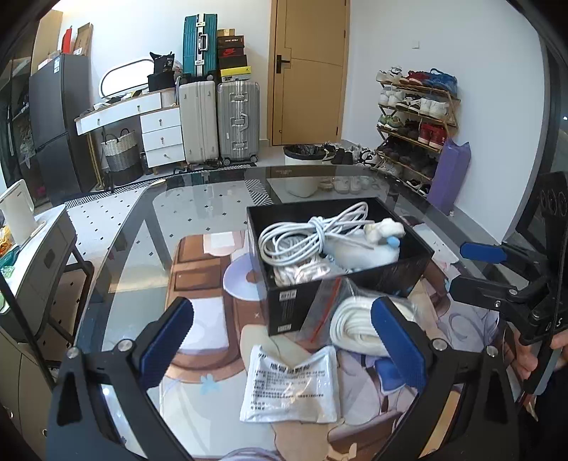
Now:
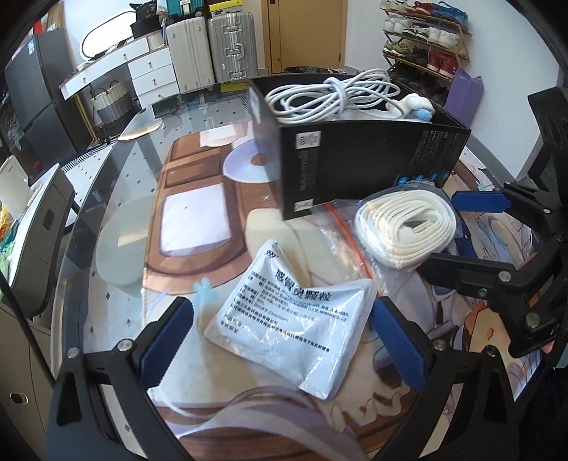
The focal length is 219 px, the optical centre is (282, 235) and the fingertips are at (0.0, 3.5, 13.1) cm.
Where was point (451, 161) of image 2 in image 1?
[414, 278]
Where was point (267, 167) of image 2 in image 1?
[259, 286]
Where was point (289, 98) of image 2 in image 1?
[279, 237]
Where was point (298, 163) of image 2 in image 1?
[280, 307]
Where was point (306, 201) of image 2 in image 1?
[286, 325]
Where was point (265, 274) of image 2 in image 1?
[264, 369]
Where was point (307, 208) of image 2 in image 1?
[287, 329]
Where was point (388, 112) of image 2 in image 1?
[364, 238]
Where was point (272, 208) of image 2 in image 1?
[261, 324]
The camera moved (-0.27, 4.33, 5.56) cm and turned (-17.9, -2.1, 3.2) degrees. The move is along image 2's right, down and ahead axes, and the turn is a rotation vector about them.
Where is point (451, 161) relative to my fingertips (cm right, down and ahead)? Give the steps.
Same point in image 1: (414, 278)
Lens distortion: too large to triangulate
Estimated depth: about 14.9 cm
Right of the camera: about 15.6 cm
Down from the camera: about -6.8 cm
From the fingertips = (right, down, depth) - fingertips = (15.6, -6.8, 14.9) - (0.0, 3.5, 13.1) = (15.6, -10.3, 1.8) cm
If I closed now, would that point be between the fingertips? no
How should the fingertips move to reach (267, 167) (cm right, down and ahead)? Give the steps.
Same point in image 1: (259, 286)
Lens distortion: too large to triangulate
Estimated depth: about 16.6 cm
Right of the camera: about -1.2 cm
Down from the camera: about -5.3 cm
From the fingertips = (right, down, depth) - fingertips = (-1.2, -5.3, 16.6) - (0.0, 3.5, 13.1) = (-1.2, -8.8, 3.5) cm
If I closed now, would that point be between the fingertips? no
